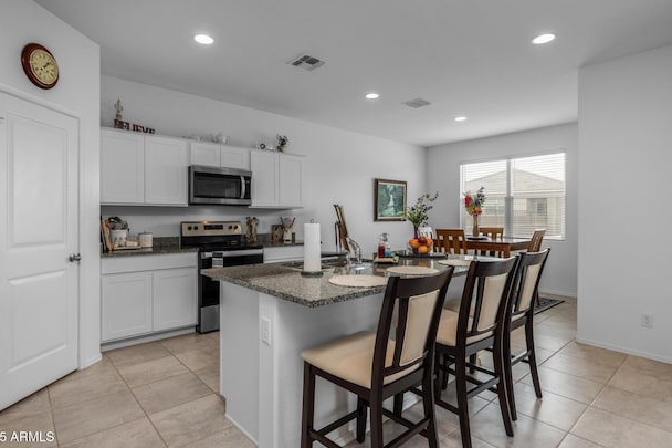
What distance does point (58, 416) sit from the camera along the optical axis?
2227 millimetres

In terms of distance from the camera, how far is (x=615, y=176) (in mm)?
3375

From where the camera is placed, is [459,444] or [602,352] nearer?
[459,444]

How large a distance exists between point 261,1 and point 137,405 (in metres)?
2.81

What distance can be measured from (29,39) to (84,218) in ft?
4.27

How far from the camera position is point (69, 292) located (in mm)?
2792

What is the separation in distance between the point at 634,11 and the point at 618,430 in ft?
9.11

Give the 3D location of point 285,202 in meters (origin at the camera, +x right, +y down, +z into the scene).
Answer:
(-0.68, -0.28, 4.85)

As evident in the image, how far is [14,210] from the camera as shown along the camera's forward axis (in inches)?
92.8

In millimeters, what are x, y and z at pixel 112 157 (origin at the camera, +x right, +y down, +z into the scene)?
(-2124, -629, 3415)

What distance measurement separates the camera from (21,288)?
94.7 inches

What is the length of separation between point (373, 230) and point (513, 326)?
167 inches

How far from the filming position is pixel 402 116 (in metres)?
5.25

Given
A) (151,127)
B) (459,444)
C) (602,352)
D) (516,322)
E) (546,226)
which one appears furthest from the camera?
(546,226)

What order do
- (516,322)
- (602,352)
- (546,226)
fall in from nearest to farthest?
(516,322) < (602,352) < (546,226)

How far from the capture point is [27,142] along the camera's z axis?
7.95ft

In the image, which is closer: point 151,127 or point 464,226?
point 151,127

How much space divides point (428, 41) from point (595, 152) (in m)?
1.93

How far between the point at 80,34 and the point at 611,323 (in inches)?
205

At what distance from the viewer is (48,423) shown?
7.07ft

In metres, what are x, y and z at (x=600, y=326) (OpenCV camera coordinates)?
(2.49, 0.97, 3.49)

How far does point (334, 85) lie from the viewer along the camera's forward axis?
13.2 feet

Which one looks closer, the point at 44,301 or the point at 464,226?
the point at 44,301
